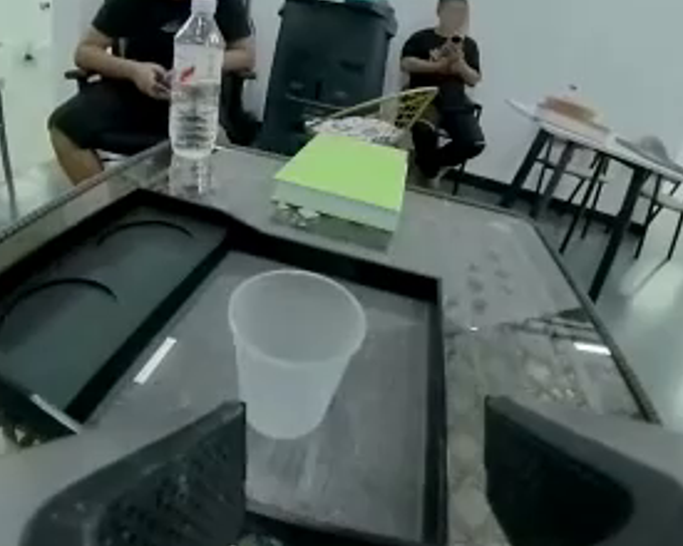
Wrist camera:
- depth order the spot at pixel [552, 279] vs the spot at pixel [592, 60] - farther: the spot at pixel [592, 60]
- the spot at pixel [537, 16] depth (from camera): 192.2cm
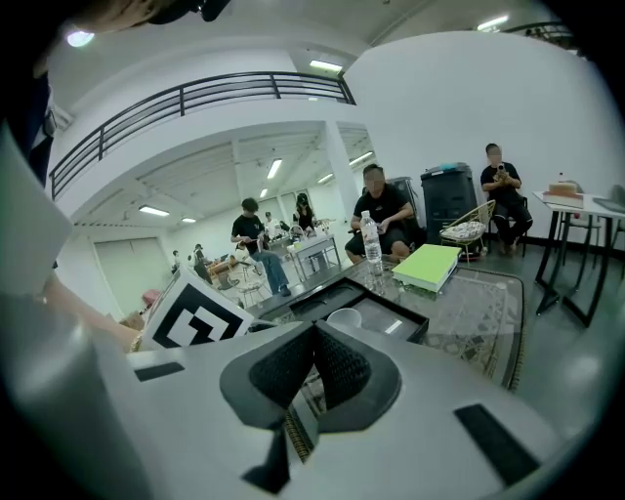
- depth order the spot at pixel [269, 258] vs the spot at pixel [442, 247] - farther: the spot at pixel [269, 258]
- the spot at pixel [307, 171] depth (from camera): 467.3cm
